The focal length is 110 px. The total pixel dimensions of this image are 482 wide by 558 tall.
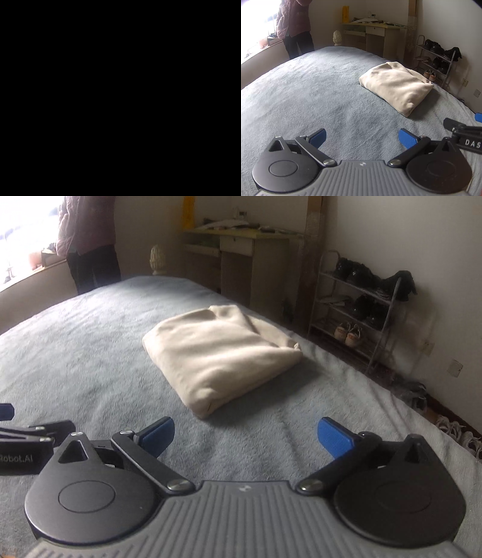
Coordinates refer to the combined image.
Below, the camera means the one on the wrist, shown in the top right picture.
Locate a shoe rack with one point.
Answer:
(436, 63)

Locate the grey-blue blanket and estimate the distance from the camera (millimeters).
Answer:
[308, 93], 414 millimeters

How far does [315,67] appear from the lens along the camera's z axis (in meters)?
0.58

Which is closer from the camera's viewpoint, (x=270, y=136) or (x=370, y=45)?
(x=270, y=136)

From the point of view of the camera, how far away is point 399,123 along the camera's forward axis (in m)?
0.31

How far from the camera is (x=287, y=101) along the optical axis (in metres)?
0.39

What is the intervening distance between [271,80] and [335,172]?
0.75m

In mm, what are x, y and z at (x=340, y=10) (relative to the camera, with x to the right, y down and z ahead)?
(-325, -1365, 1224)

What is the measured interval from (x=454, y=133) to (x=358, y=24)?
149.4 cm

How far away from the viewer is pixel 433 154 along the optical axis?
60mm

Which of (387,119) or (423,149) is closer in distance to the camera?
(423,149)

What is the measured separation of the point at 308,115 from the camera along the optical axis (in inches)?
13.15

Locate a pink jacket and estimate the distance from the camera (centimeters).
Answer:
[294,22], 79.0 centimeters

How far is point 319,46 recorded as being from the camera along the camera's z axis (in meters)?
1.36

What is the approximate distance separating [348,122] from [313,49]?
1239 mm

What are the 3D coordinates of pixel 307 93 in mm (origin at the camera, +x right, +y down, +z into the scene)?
(-221, -39, 417)

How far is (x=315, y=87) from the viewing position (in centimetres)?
43.9

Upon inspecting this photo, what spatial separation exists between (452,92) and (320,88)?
1.53 meters

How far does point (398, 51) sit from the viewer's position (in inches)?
57.07

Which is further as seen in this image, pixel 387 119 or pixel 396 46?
pixel 396 46
